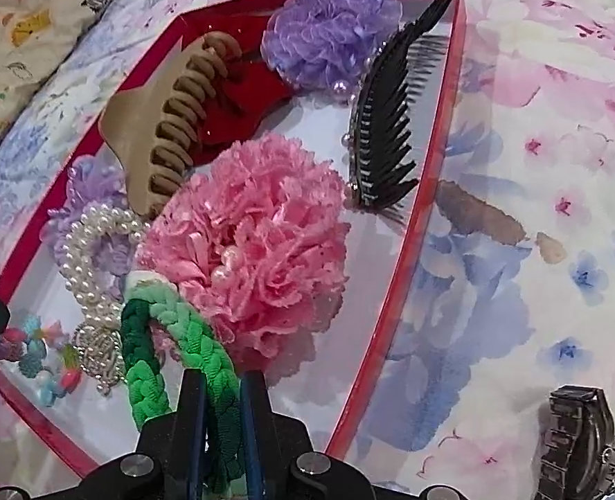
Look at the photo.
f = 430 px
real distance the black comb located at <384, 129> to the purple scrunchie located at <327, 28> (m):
0.078
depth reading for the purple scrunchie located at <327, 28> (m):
0.204
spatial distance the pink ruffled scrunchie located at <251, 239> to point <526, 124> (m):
0.134
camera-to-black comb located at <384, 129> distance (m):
0.168
